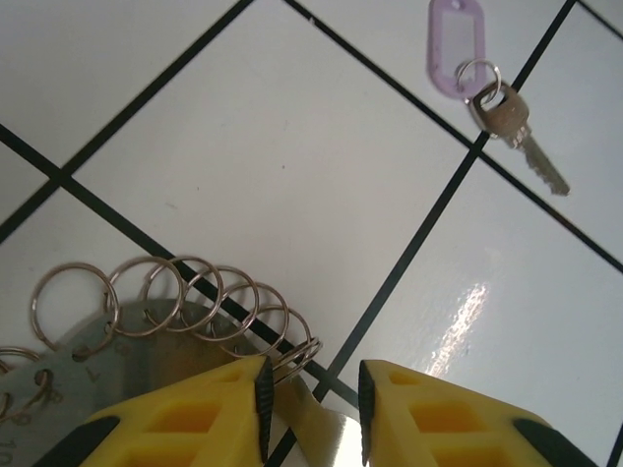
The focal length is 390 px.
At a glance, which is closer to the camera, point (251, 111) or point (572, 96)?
point (251, 111)

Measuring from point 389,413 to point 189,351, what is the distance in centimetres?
6.6

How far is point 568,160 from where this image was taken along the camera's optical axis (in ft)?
0.509

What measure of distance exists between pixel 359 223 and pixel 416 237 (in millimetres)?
21

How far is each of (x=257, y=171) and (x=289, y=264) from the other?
3.2 centimetres

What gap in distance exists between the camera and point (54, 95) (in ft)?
0.387

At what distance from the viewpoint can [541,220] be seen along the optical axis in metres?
0.147

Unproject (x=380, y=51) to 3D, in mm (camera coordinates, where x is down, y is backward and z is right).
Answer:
(-69, -147, 26)

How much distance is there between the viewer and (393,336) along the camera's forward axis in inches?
4.94

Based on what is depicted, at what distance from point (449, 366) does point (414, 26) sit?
0.128m

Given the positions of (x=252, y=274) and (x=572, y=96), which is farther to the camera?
(x=572, y=96)

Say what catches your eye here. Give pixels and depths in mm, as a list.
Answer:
- soft glare [465,312]: 132 mm

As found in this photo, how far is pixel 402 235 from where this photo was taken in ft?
0.438

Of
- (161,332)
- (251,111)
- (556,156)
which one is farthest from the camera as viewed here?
(556,156)

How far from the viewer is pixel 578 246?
0.148 m

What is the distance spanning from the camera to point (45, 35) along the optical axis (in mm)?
121

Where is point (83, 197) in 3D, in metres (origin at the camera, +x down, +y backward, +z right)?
(-0.011, -0.114, -0.067)

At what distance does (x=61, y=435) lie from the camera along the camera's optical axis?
9.9cm
